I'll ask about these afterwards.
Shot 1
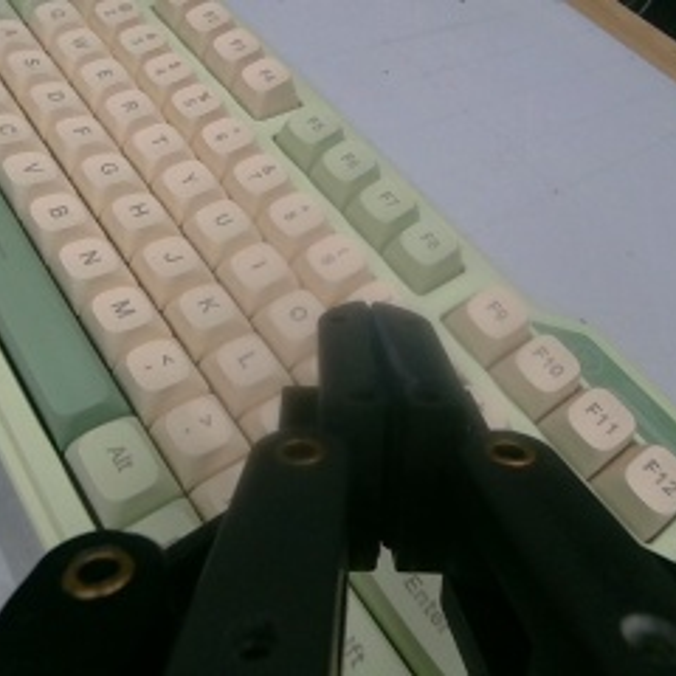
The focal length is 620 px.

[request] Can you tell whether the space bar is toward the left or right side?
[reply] left
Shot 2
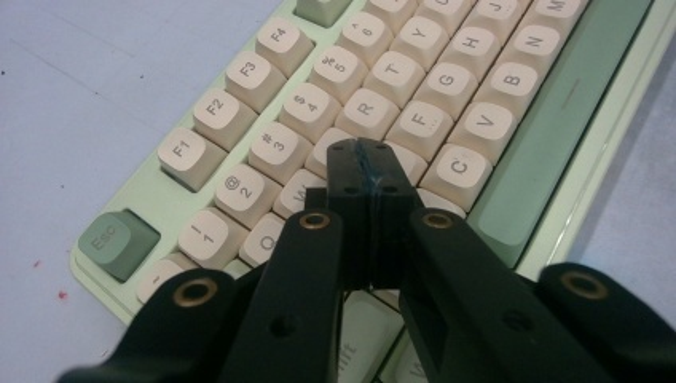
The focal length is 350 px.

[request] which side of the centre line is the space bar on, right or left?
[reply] right
